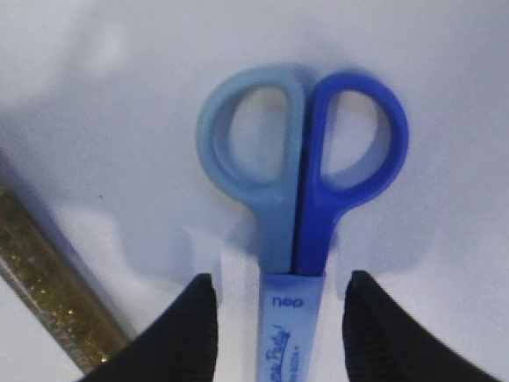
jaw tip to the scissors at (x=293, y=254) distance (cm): 1.1
